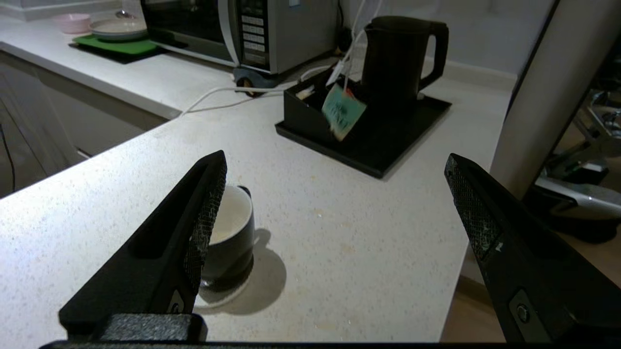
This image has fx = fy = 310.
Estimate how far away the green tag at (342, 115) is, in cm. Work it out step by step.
True size ≈ 6.5 cm
Edge pixels: (324, 102), (354, 124)
Apparent size = √((354 - 324)² + (124 - 102)²) = 37 px
Distance = focal length · true size / apparent size = 310 · 6.5 / 37 = 54.5 cm
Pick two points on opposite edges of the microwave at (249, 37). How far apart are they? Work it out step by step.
True size ≈ 57.9 cm
Edge pixels: (150, 37), (335, 37)
Apparent size = 335 - 150 = 185 px
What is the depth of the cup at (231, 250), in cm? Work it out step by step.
True size ≈ 12.8 cm
Edge pixels: (219, 302), (246, 188)
Apparent size = √((246 - 219)² + (302 - 188)²) = 117 px
Distance = focal length · true size / apparent size = 310 · 12.8 / 117 = 33.9 cm
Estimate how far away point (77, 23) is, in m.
1.158
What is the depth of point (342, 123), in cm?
53.3
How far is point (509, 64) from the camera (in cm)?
83.5
